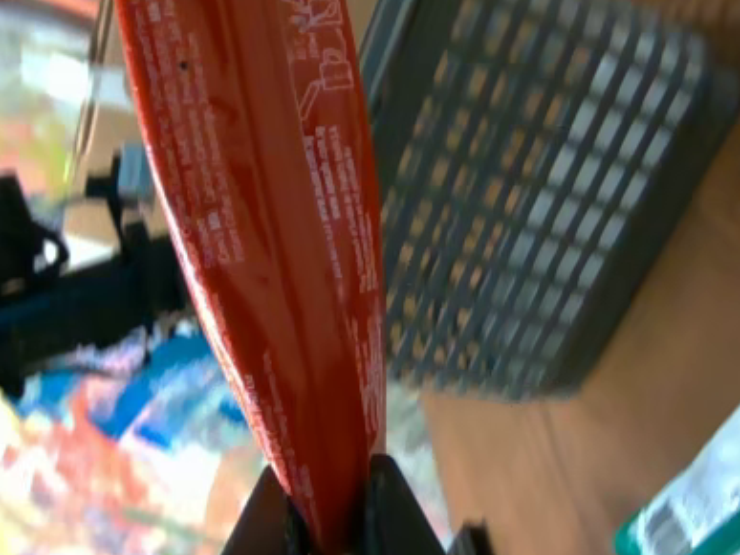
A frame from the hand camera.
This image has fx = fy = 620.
What's the camera depth reading for the spot at (658, 519)? Answer: 43.3 centimetres.
Where along the depth axis is the spot at (639, 431), counting from the camera? Answer: 49.7 centimetres.
Could you figure out which of the spot at (739, 452) and the spot at (561, 355) is farther away? Answer: The spot at (561, 355).
I need the actual distance from the spot at (658, 519) to the spot at (561, 355), not the on-screen one. Answer: 16.6 centimetres.
How much extra depth does the spot at (111, 550) have over the spot at (217, 203)? Answer: 113.4 centimetres.
Please estimate how far the spot at (111, 550) lies from the spot at (217, 203). Answer: 136.3 centimetres.
Distance between the spot at (739, 452) and the spot at (639, 431) please Answer: 10.6 centimetres.
